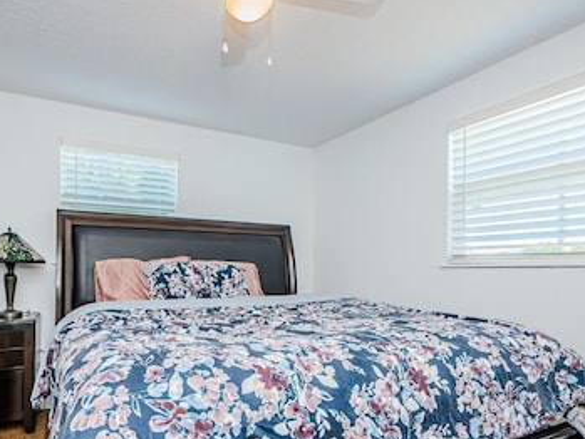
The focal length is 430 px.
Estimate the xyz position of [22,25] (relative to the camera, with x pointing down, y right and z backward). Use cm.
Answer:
(-101, -143, -219)

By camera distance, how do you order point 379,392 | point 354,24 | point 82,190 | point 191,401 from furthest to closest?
point 82,190 → point 354,24 → point 379,392 → point 191,401

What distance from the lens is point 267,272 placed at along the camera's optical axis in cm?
383

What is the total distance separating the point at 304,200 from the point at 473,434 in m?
3.18

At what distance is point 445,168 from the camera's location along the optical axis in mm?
3200

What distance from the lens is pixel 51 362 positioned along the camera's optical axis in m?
2.03

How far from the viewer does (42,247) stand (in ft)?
9.88

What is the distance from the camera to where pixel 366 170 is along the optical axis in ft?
12.8

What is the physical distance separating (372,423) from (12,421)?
247 cm

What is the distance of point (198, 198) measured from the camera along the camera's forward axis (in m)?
3.79

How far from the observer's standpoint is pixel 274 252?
391 centimetres

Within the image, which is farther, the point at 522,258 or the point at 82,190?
the point at 82,190

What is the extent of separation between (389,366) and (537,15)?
203cm

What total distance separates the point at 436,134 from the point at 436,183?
351 millimetres

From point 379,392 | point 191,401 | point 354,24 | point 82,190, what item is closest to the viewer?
point 191,401

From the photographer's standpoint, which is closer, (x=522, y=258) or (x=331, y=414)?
(x=331, y=414)

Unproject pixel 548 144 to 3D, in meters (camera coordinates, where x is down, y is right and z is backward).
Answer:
(-0.40, 1.41, -2.65)

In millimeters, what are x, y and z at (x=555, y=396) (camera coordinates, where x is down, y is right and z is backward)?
(736, 1060, -1838)

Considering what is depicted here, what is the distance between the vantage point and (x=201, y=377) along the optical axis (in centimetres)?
107

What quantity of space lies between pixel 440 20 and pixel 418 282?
1.74 m

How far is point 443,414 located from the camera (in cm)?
143

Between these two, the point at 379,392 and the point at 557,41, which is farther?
the point at 557,41

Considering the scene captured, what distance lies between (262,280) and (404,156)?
155 cm
